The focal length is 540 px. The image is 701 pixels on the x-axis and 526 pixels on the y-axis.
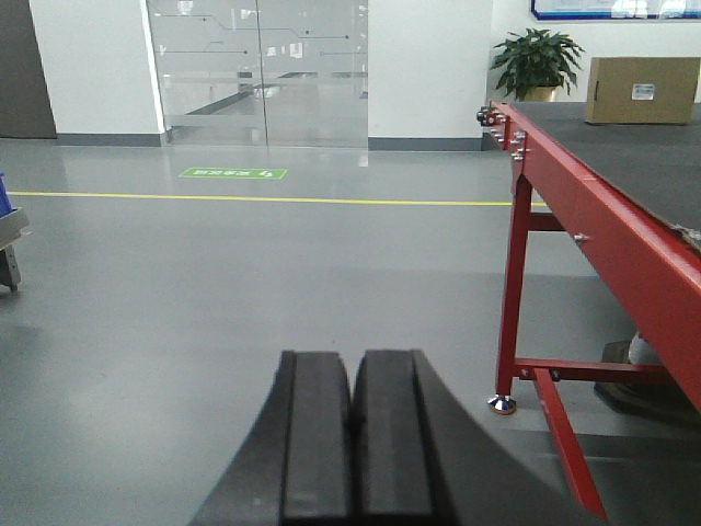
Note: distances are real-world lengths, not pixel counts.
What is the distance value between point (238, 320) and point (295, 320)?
0.206 meters

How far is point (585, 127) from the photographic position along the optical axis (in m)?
1.295

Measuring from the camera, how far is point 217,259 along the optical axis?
2480 millimetres

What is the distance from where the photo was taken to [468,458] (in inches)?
3.31

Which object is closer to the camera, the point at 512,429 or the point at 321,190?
the point at 512,429

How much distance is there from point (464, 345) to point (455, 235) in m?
1.013

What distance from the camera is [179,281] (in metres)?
2.268

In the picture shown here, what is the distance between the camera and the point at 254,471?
3.32 inches

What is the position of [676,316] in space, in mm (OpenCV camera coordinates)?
(319, 70, 536)

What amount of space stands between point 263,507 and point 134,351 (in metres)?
1.875

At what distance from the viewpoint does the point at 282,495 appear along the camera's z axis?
3.15 inches

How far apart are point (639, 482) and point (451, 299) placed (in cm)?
93.9

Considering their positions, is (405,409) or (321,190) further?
(321,190)

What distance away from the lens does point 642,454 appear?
1343 millimetres

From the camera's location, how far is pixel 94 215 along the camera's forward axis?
3.068 m

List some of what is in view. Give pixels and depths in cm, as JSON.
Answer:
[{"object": "red steel-framed table", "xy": [613, 247], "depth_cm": 71.0}]

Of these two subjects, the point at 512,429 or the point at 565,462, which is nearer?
the point at 565,462

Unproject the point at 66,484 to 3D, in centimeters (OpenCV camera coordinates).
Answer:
(-66.8, 56.4, 127.9)
